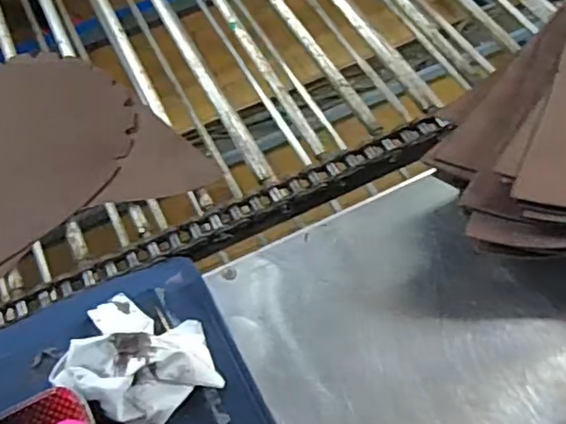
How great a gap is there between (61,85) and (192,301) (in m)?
0.299

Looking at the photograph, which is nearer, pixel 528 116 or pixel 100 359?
pixel 100 359

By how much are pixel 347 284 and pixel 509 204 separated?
12.9 cm

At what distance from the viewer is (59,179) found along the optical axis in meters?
0.612

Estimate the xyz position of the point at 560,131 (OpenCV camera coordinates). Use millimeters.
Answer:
(180, -58, 437)

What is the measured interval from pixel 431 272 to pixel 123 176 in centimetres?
26.0

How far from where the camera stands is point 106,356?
1.305 feet

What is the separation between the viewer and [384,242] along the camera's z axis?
19.73 inches

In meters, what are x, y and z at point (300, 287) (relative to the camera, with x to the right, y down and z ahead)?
(0.008, 0.053, 0.479)

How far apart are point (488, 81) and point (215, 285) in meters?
0.267

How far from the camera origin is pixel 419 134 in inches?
22.39

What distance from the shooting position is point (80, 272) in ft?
1.597

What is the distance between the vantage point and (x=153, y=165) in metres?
0.527

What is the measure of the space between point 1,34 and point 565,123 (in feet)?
1.684

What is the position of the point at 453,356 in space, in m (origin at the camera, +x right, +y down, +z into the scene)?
(0.112, 0.095, 0.472)

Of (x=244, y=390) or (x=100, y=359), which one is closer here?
(x=100, y=359)

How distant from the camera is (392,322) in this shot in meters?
0.474

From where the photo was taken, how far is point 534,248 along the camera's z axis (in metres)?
0.425

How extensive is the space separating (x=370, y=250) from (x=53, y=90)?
361 millimetres

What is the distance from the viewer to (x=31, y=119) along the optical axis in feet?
1.915
